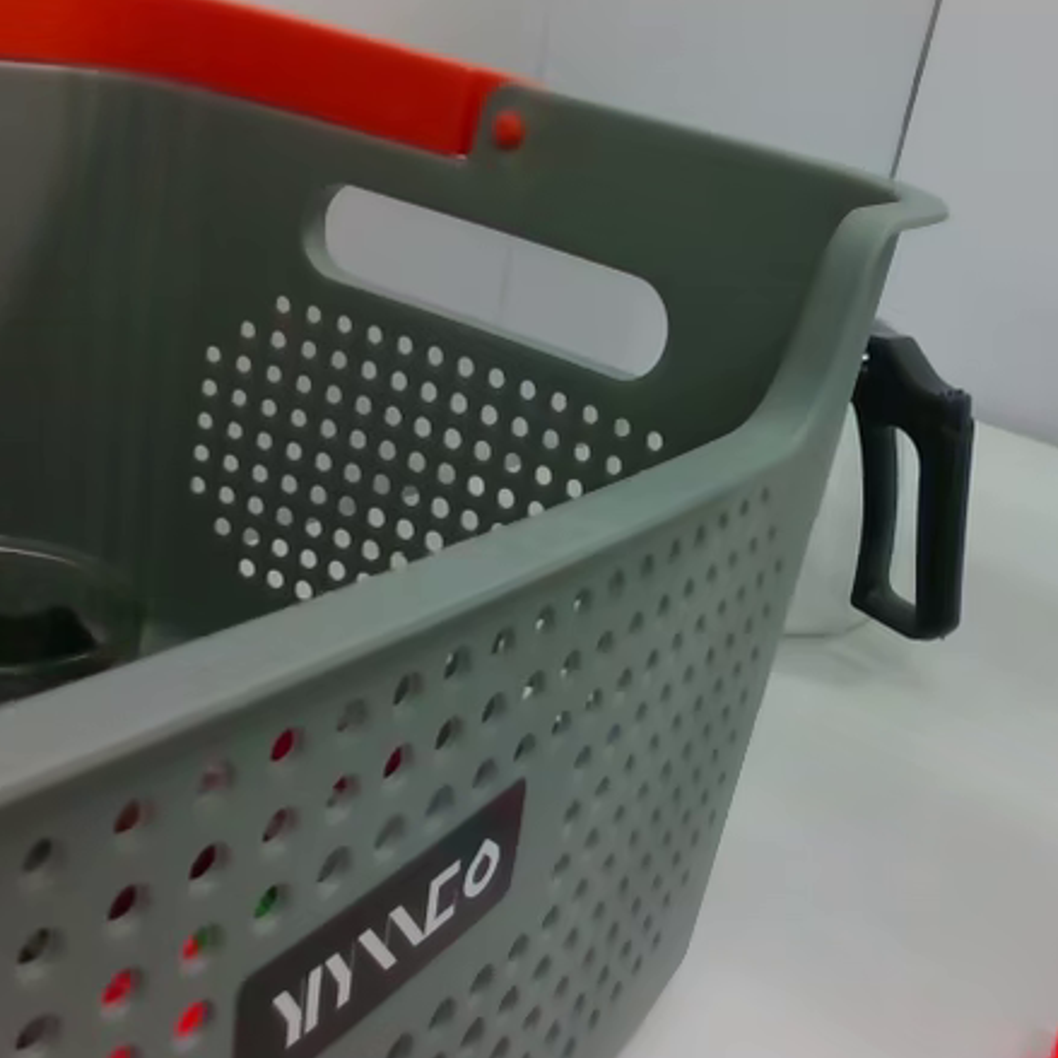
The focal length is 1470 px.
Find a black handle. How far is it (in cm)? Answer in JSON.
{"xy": [902, 396], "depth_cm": 51.0}
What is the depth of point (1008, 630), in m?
0.607
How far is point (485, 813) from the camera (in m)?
0.210
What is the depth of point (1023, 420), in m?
0.912
